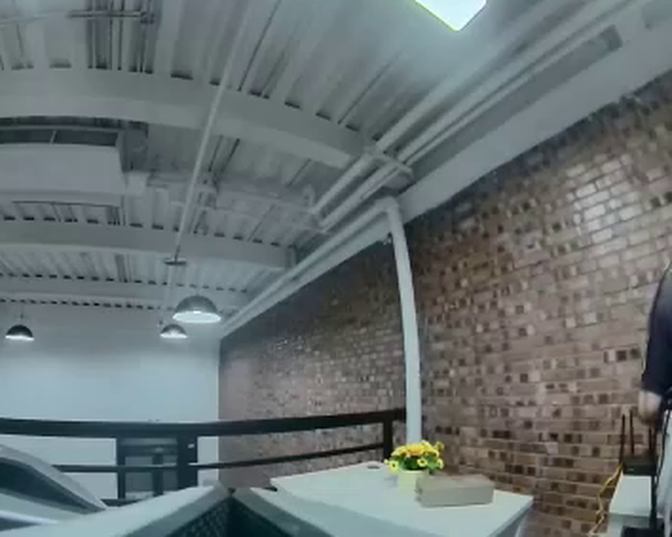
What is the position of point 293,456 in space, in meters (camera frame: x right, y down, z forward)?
(-0.186, 1.045, 1.397)

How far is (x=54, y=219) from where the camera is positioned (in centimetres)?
214.1

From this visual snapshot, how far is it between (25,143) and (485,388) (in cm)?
317.8

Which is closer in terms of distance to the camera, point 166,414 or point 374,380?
point 374,380

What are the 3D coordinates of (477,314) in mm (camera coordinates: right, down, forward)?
(875, 242, 1808)

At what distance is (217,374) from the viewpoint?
522.2 centimetres

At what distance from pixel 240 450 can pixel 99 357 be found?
3.215 metres

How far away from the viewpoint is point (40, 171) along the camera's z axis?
1.299m

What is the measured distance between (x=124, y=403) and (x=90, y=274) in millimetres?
2517

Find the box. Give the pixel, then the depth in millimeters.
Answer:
(456, 490), 760 millimeters

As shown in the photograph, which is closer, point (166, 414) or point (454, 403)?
point (454, 403)

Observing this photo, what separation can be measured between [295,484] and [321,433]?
189.9 centimetres

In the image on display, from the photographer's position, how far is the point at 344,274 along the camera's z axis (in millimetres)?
2889

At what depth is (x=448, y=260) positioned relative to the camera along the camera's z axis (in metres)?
2.056

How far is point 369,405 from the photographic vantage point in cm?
227.7

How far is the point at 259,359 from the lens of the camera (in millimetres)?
4130

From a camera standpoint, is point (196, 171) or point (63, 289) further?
point (63, 289)

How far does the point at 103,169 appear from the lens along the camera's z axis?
59.94 inches
